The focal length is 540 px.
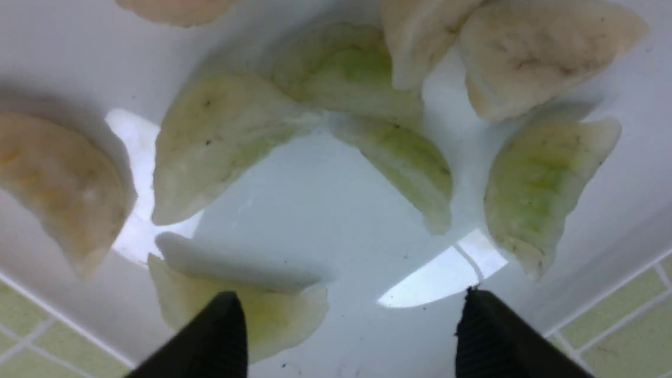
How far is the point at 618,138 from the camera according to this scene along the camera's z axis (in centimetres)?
15.3

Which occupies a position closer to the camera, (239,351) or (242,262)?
(239,351)

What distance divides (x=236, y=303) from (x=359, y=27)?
3.12 inches

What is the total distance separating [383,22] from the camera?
0.450ft

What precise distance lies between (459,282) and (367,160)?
5.8 centimetres

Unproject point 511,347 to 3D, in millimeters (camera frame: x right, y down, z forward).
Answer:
(29, 27, 89)

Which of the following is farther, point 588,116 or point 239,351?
point 588,116

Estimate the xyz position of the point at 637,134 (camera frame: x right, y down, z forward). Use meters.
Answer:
(0.094, -0.017, 0.168)

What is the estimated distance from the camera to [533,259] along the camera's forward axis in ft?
0.491

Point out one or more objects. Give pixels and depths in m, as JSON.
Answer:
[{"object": "plate", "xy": [293, 216], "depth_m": 0.165}]

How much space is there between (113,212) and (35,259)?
31 millimetres

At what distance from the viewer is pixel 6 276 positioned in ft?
0.520

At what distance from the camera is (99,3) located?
0.438ft

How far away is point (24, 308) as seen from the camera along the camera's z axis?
0.166 metres

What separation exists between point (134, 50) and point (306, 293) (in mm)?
90

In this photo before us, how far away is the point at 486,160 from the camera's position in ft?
0.539

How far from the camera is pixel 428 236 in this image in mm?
174
